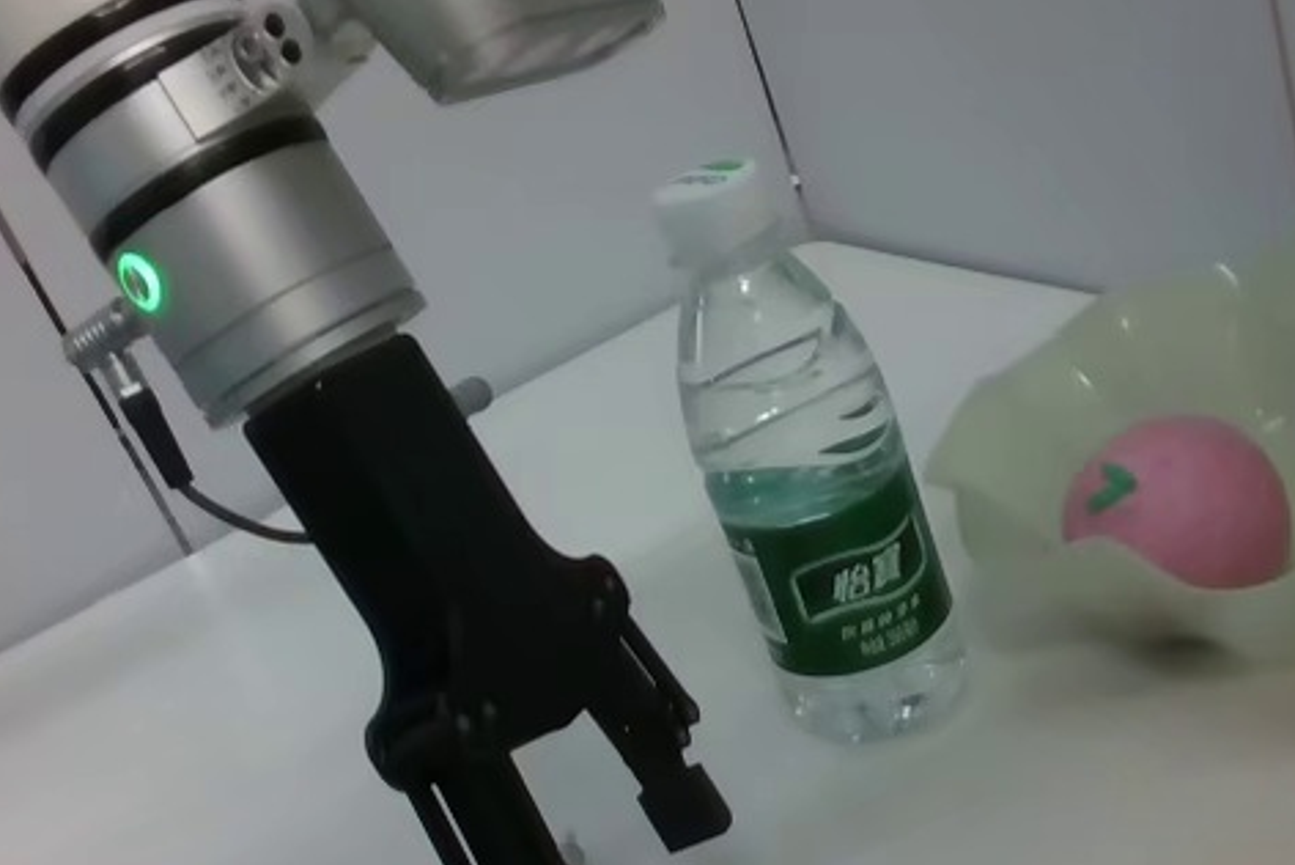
On a slide of this picture viewed from its printed side, which way from the bottle at (824, 490) is the pink peach, right or left?
a: left
b: right
b: right
To shift a zoomed-in viewing window from the bottle at (824, 490) over to the pink peach, would the window move right or left?
a: left
b: right
b: right
